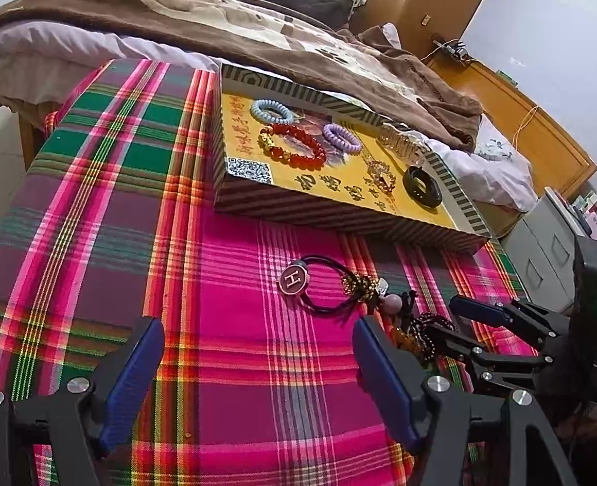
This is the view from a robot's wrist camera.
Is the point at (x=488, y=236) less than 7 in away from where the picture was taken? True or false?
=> false
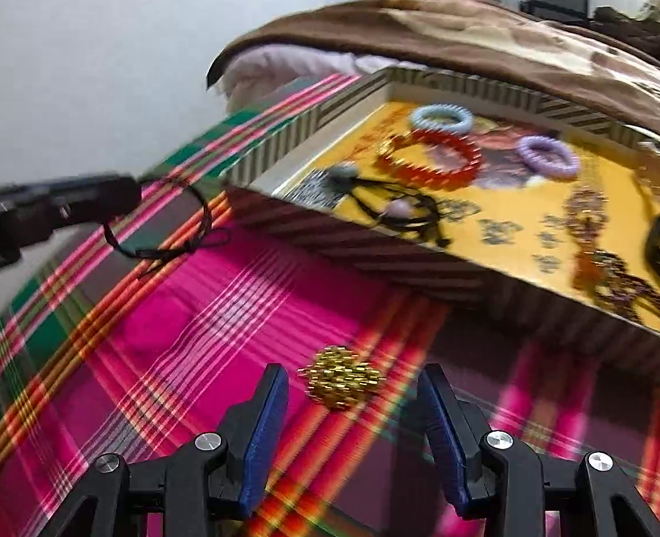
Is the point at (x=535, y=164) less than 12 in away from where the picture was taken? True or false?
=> true
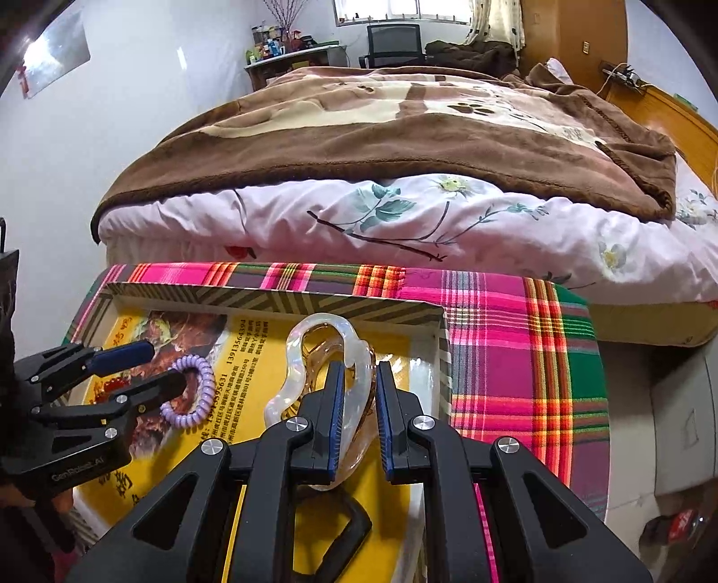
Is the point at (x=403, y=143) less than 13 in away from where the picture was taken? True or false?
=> false
